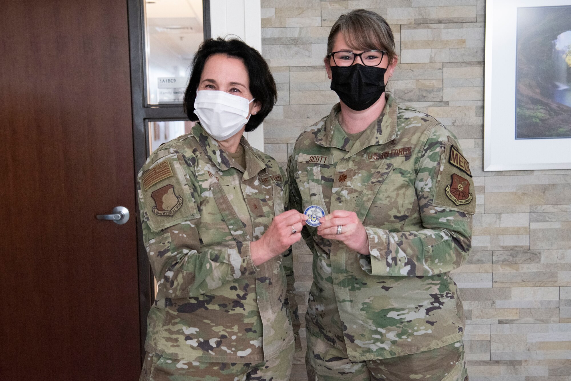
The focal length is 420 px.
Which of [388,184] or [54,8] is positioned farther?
[54,8]

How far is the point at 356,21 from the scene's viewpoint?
134 cm

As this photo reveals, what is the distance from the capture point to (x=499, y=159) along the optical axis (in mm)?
1991

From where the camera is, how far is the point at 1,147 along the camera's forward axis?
207cm

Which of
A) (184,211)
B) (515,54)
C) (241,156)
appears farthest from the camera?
(515,54)

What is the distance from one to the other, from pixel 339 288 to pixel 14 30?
1.96m

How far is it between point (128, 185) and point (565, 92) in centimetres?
214

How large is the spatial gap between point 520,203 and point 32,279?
2422 millimetres

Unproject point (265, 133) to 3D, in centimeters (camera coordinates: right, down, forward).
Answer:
(-10, -27, 204)

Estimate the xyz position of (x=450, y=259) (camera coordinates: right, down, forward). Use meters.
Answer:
(0.49, 0.20, 1.24)

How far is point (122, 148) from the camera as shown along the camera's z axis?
2.08 m

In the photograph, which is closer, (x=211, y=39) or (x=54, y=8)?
(x=211, y=39)

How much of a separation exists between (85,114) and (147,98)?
12.2 inches

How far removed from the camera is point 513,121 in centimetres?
198

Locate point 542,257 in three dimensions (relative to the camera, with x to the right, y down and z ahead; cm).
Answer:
(124, 32, 203)

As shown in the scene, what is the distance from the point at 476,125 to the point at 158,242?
157cm

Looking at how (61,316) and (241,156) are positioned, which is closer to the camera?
(241,156)

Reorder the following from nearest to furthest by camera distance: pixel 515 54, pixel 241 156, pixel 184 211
pixel 184 211 → pixel 241 156 → pixel 515 54

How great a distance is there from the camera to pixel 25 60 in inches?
80.7

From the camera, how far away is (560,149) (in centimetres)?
199

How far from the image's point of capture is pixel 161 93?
2.09 m

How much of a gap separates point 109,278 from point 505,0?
91.3 inches

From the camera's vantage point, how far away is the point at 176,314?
128cm
